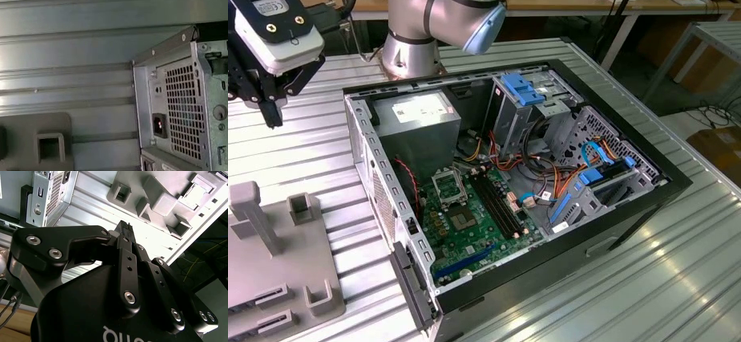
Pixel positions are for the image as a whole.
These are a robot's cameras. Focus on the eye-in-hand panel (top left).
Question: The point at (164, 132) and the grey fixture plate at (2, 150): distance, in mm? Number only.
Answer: 169

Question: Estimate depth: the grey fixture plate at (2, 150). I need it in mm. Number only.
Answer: 334

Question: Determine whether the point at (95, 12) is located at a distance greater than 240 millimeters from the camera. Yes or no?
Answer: yes

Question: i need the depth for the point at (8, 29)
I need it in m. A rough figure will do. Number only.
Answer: 0.36

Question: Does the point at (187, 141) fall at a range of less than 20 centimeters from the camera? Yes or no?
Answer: no

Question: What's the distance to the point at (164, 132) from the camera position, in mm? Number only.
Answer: 330

